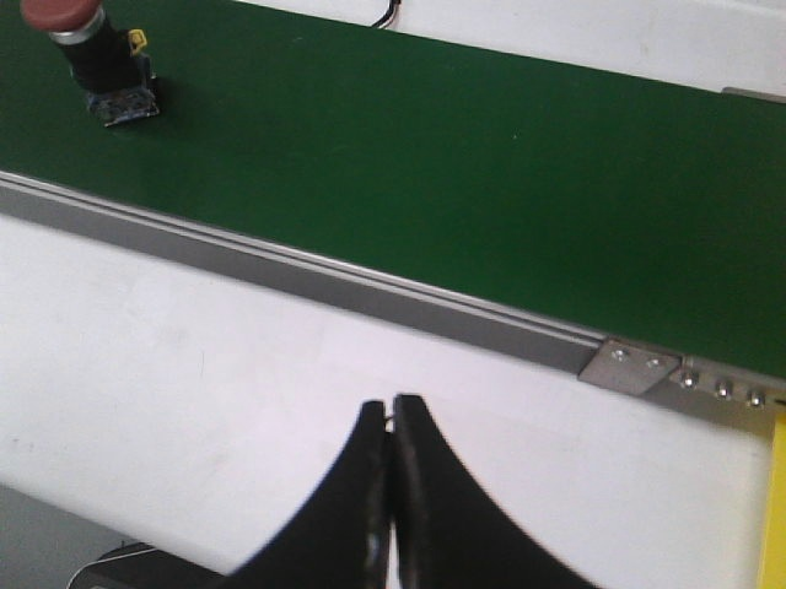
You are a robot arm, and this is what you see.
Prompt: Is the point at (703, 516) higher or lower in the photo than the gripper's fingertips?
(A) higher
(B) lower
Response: B

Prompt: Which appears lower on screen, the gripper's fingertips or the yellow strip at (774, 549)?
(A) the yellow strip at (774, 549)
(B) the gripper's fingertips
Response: A

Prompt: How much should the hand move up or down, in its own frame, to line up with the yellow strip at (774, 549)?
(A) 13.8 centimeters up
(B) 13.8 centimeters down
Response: B

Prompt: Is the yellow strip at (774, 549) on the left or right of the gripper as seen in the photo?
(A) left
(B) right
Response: B

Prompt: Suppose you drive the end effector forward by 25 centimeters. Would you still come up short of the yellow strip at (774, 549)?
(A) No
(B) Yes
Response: A

